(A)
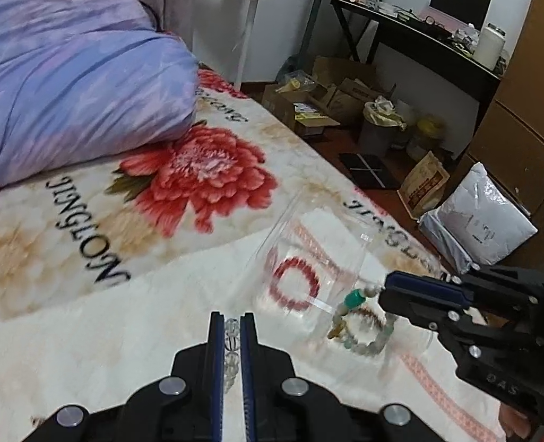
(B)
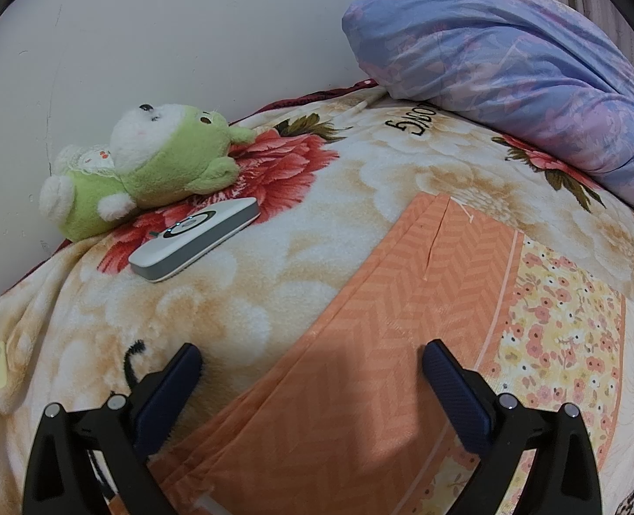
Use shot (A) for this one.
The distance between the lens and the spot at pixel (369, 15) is 134.0 centimeters.
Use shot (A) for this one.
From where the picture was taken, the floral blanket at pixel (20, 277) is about 31.0 centimeters away.
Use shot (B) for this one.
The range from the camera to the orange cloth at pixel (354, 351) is 10.3 centimeters.
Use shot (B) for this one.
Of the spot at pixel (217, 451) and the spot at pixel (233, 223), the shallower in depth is the spot at pixel (217, 451).
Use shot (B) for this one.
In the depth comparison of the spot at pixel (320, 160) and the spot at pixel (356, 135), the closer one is the spot at pixel (320, 160).
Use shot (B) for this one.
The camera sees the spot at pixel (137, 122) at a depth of 18.8 centimeters.
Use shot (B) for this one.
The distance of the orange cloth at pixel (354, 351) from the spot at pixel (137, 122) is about 26.2 centimeters.
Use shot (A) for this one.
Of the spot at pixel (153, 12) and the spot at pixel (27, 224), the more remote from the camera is the spot at pixel (153, 12).
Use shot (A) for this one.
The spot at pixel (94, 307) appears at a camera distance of 31.2 centimeters.
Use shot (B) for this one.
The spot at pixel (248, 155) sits 29.9 centimeters from the camera.
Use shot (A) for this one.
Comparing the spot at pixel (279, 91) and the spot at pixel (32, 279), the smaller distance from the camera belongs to the spot at pixel (32, 279).
